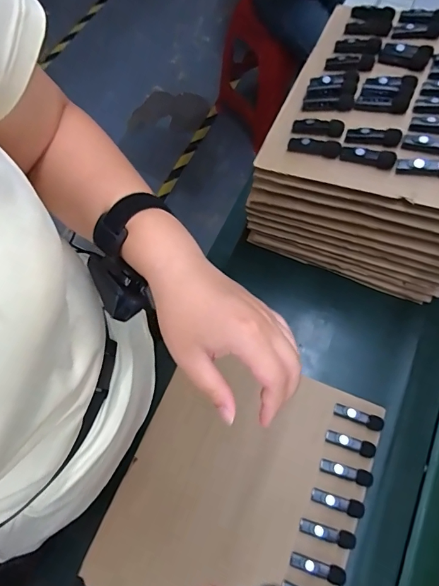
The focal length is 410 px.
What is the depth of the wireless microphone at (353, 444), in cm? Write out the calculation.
Edges: (324, 435), (375, 452)
True size across the view ≈ 7.1 cm
Size in pixels = √((375 - 324)² + (452 - 435)²) = 54 px
Depth = focal length · true size / size in pixels = 410 · 7.1 / 54 = 53.9 cm
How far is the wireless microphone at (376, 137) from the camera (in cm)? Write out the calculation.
Edges: (345, 134), (401, 139)
True size across the view ≈ 6.8 cm
Size in pixels = √((401 - 345)² + (139 - 134)²) = 56 px
Depth = focal length · true size / size in pixels = 410 · 6.8 / 56 = 49.8 cm
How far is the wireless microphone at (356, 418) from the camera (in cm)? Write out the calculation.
Edges: (333, 409), (383, 426)
True size across the view ≈ 7.2 cm
Size in pixels = √((383 - 333)² + (426 - 409)²) = 53 px
Depth = focal length · true size / size in pixels = 410 · 7.2 / 53 = 55.7 cm
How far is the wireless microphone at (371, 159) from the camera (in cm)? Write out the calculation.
Edges: (339, 153), (395, 162)
True size across the view ≈ 6.7 cm
Size in pixels = √((395 - 339)² + (162 - 153)²) = 57 px
Depth = focal length · true size / size in pixels = 410 · 6.7 / 57 = 48.2 cm
